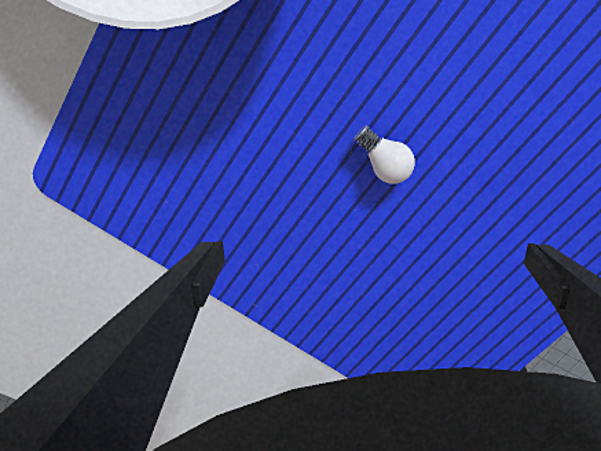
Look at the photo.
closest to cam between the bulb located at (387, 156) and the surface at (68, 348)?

Should be the bulb located at (387, 156).

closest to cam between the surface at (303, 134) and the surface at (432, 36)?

Should be the surface at (432, 36).

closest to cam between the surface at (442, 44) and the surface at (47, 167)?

Should be the surface at (442, 44).

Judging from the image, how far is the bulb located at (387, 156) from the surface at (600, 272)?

About 16.9 centimeters.

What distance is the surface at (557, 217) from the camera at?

Its depth is about 25.8 centimeters.

